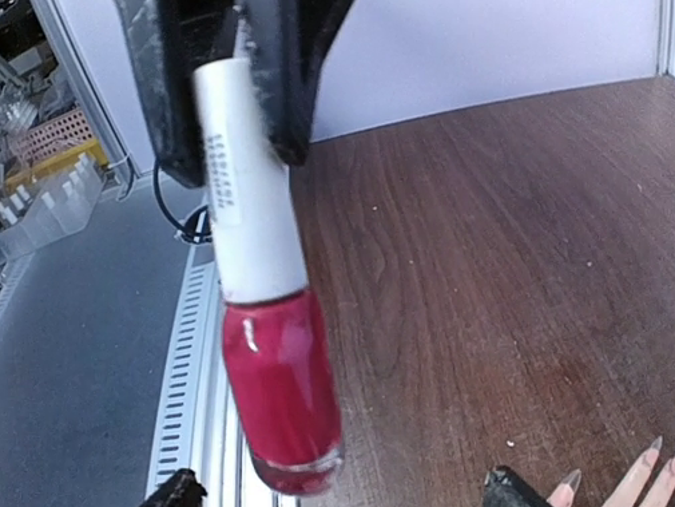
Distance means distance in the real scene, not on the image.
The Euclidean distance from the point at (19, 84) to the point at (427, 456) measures 1285 mm.
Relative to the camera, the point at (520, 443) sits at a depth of 284 mm.
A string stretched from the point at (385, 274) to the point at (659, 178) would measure 356 mm.
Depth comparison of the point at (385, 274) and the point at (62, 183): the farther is the point at (62, 183).
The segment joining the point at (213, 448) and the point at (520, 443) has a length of 236 mm.
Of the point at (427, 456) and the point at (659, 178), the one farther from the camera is the point at (659, 178).
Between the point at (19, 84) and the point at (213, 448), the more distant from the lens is the point at (19, 84).
